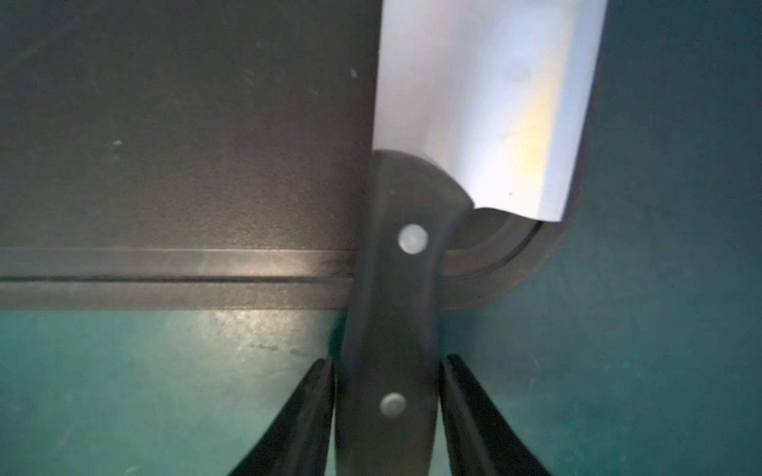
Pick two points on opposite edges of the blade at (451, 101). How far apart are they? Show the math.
Actual span ≈ 6.7 cm
Endpoints: (375, 96), (586, 111)
Span in the image = √((586 − 375)² + (111 − 96)²) = 212 px
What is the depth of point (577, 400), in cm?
11.3
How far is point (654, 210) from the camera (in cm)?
10.0
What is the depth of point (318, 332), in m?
0.101
